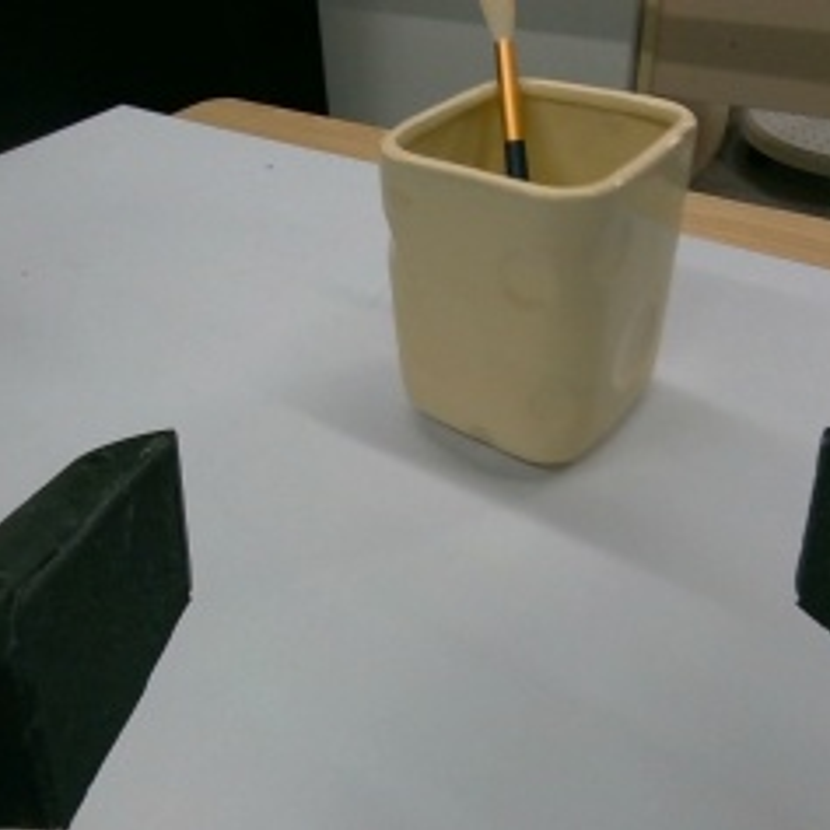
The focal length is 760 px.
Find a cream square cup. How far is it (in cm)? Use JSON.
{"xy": [534, 260], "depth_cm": 21.4}
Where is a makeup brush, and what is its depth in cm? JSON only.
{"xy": [513, 92], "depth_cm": 26.4}
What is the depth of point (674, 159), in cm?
22.5
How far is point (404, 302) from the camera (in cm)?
26.1
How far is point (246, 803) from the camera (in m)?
0.190
